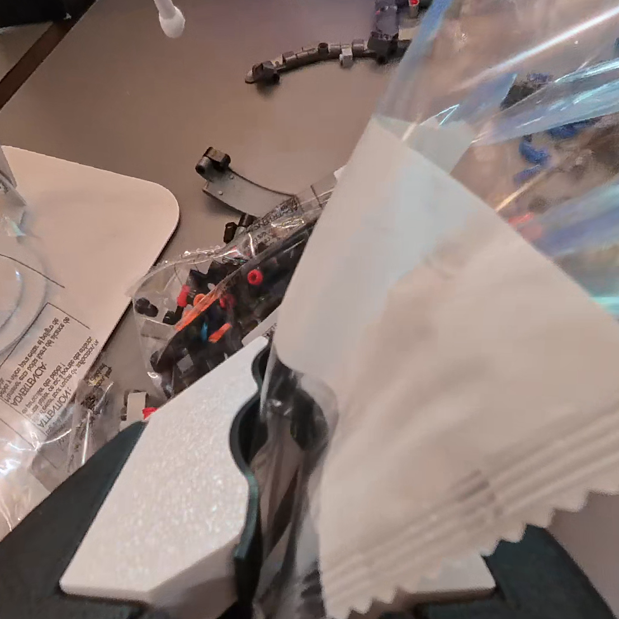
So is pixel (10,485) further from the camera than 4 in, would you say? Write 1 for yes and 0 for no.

1

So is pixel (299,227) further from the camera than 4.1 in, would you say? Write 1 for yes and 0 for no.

1

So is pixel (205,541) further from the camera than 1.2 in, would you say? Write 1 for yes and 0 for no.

1

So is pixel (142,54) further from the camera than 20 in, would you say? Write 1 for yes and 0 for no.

0

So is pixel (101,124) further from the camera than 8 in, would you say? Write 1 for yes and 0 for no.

1

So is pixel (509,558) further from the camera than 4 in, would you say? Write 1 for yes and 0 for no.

0

